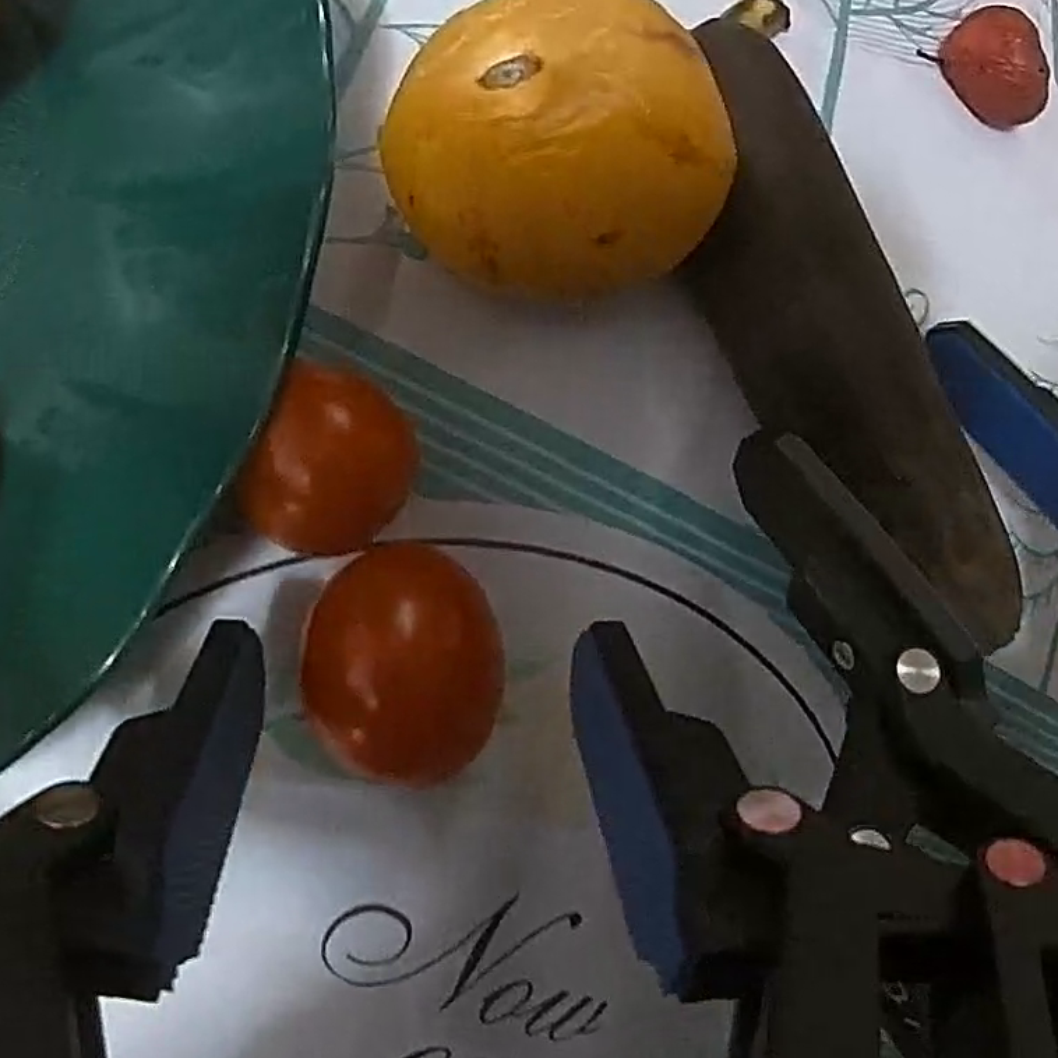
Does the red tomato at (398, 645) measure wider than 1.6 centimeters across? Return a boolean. true
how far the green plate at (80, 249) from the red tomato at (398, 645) 8.3 centimeters
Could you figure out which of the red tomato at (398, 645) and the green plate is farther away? the green plate
